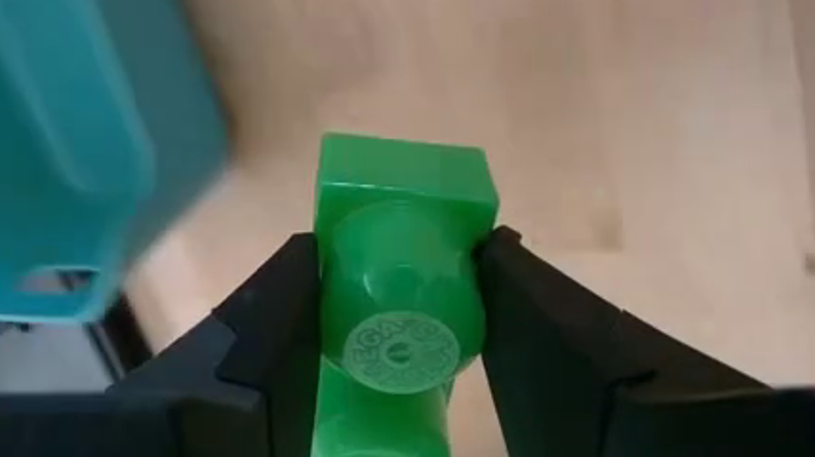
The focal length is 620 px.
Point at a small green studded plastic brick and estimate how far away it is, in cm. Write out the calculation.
Pixel: (406, 214)
Edges: (387, 393), (413, 143)
Span in the image = sqrt((413 - 387)^2 + (393 - 143)^2) = 251 px
True span: about 4.0 cm
Distance from the camera = focal length * true span / span in the image = 620 * 4.0 / 251 = 9.9 cm
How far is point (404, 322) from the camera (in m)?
0.085
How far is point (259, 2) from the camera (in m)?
0.209
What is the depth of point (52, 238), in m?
0.257
